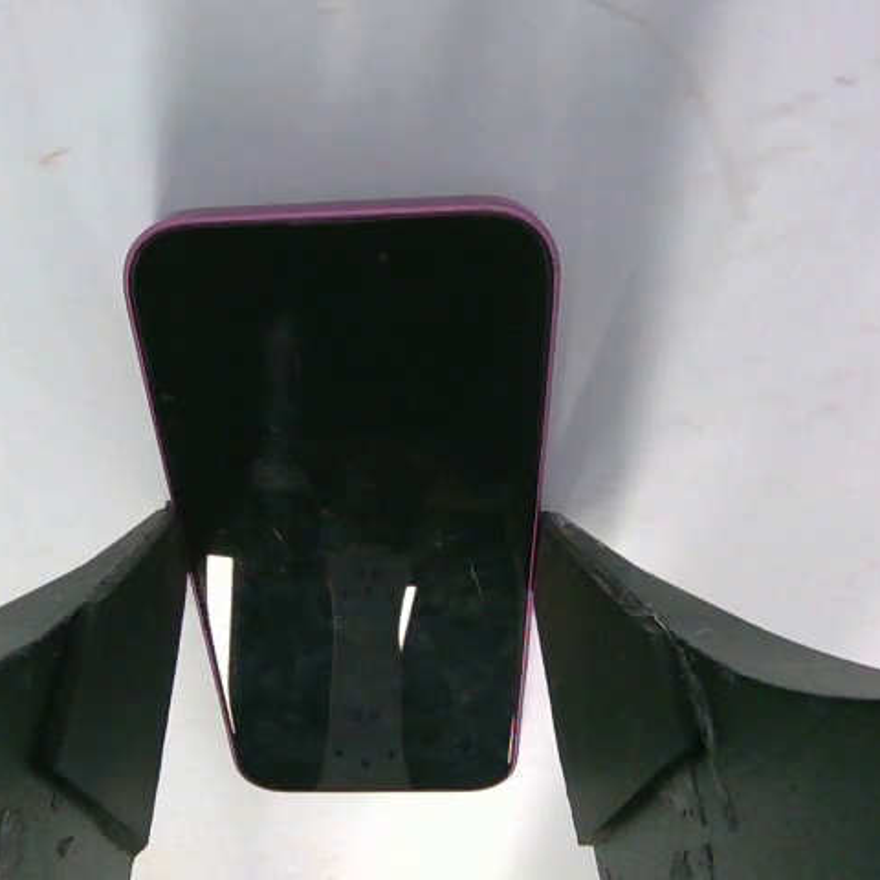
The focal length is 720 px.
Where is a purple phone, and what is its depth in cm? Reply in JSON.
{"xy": [347, 358], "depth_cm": 12.2}
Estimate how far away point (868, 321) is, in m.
0.12
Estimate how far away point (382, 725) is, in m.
0.17
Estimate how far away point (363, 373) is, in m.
0.12
